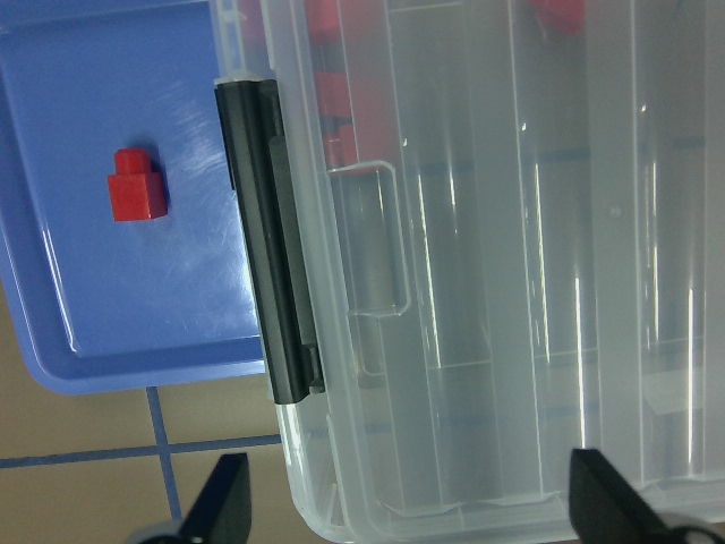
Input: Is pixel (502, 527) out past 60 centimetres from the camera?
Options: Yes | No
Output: No
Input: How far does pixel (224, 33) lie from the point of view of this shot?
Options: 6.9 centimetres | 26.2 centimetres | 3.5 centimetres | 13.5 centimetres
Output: 26.2 centimetres
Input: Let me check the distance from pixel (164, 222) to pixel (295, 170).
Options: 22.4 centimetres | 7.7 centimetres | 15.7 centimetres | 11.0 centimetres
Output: 22.4 centimetres
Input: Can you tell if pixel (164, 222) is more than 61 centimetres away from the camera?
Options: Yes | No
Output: No
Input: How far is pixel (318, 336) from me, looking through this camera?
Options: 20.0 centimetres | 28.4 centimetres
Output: 28.4 centimetres
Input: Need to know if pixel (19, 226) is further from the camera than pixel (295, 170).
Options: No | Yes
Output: Yes
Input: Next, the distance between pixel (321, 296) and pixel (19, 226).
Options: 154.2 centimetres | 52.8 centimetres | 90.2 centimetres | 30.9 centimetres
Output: 30.9 centimetres
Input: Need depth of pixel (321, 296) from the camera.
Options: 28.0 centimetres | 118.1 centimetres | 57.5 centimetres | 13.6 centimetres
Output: 28.0 centimetres
